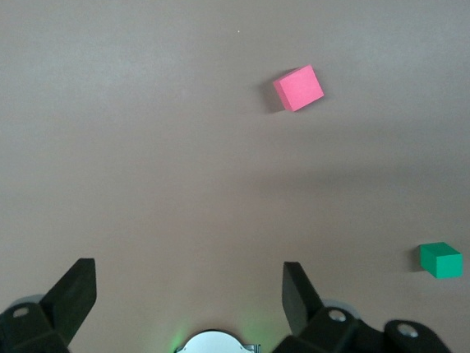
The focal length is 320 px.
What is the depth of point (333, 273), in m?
0.678
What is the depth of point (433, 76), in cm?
59.3
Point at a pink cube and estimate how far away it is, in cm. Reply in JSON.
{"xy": [299, 88], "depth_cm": 54.6}
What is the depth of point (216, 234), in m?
0.662
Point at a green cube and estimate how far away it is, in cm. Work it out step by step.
Location: (440, 259)
Edge pixels: (440, 242), (440, 278)
Apparent size = 278 - 242 = 36 px
Actual size ≈ 7.4 cm
Depth = focal length * actual size / apparent size = 320 * 7.4 / 36 = 65.8 cm
